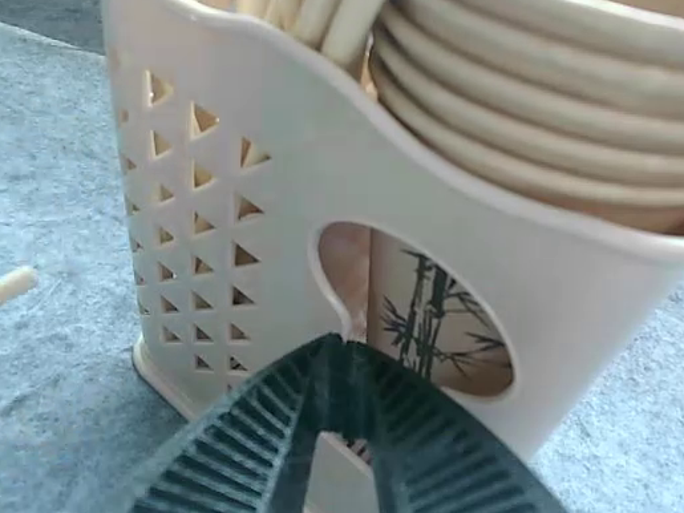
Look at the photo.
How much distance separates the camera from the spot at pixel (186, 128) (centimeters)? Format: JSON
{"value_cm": 13.6}
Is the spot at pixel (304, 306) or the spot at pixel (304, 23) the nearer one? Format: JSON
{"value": "spot at pixel (304, 23)"}
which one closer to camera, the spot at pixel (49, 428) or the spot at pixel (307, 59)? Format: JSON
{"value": "spot at pixel (307, 59)"}
